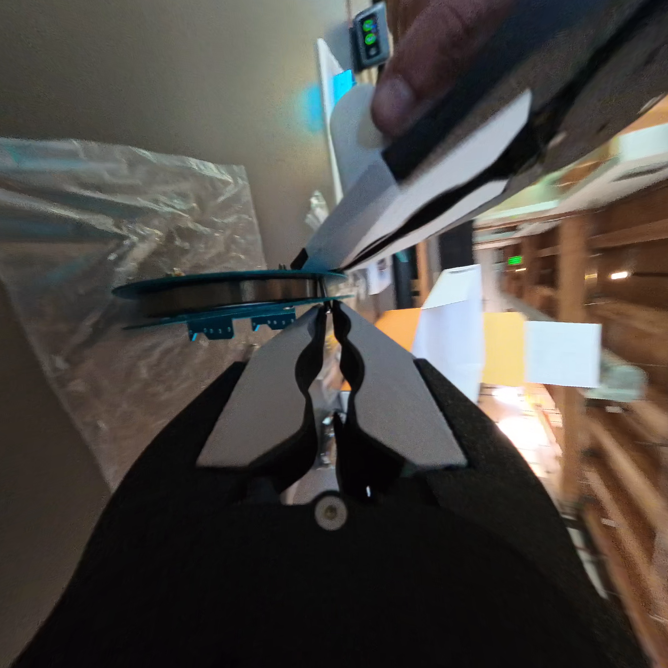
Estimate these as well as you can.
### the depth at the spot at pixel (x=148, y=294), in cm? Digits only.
10.8

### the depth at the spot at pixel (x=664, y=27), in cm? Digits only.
7.0

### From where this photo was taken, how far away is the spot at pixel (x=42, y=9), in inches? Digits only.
5.1

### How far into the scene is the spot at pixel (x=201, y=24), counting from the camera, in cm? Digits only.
21.2

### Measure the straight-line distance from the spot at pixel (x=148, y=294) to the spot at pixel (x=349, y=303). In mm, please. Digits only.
342

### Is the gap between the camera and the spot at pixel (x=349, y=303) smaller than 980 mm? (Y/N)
Y

